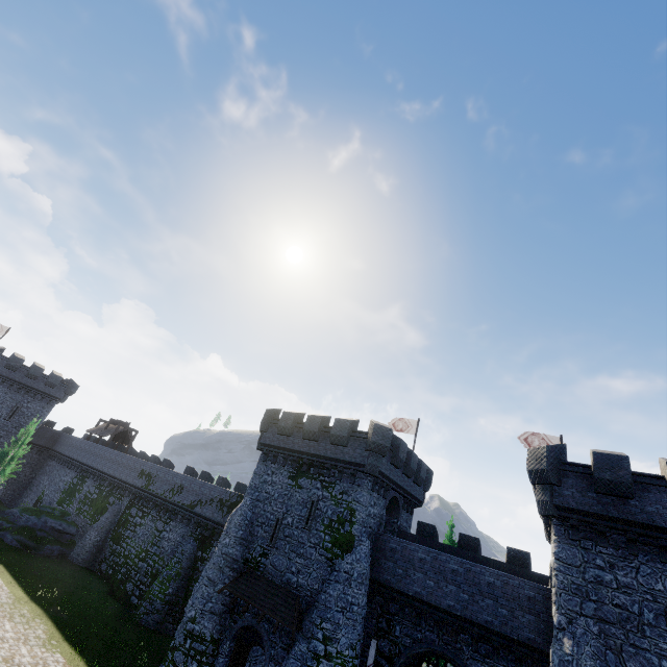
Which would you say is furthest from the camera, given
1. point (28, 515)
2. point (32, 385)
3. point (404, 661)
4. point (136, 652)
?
point (32, 385)

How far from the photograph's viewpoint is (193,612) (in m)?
21.0

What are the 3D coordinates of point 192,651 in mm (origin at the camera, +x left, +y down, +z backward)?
(8376, 18885, -19781)

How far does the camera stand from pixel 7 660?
16250 mm

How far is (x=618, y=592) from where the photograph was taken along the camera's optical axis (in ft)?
45.4

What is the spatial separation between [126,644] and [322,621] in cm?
1402

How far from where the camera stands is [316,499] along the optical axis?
22375 millimetres

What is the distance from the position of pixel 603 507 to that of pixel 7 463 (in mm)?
55872

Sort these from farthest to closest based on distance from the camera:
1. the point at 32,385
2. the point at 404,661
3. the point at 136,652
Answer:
the point at 32,385, the point at 136,652, the point at 404,661

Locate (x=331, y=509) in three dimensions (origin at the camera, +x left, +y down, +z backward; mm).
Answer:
(101, 11387, -21625)

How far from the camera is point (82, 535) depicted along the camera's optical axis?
36.4m

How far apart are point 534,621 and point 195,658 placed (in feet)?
62.0

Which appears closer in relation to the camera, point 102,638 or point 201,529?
point 102,638

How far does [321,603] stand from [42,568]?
88.0 ft

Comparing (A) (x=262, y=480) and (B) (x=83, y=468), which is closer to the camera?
(A) (x=262, y=480)

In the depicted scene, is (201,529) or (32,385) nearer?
(201,529)

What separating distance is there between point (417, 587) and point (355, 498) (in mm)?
5785

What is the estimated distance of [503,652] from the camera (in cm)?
1667

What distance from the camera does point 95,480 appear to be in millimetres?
40625

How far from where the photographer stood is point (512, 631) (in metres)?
16.6

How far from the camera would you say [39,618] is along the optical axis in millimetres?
20766

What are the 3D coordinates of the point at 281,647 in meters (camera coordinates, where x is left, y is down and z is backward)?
(2.87, 17.47, -18.55)

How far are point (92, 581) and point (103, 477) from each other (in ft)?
44.2
